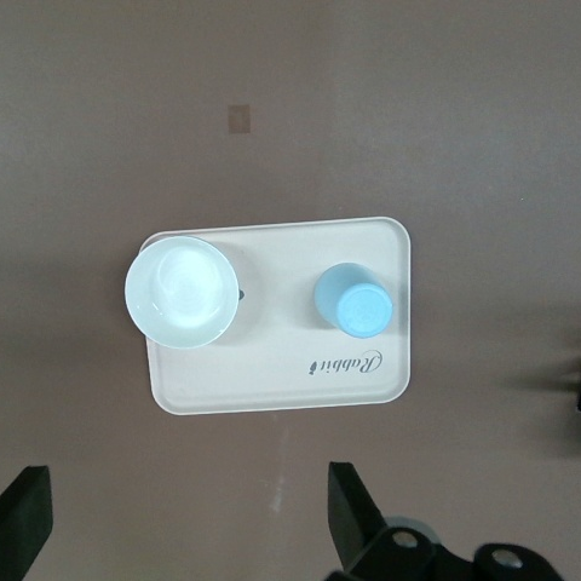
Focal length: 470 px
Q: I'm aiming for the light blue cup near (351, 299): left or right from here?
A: Looks like right.
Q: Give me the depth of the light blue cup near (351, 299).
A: 45.1 centimetres or so.
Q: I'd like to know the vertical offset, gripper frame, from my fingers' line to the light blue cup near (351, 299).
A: That's 3.3 centimetres up, gripper frame.
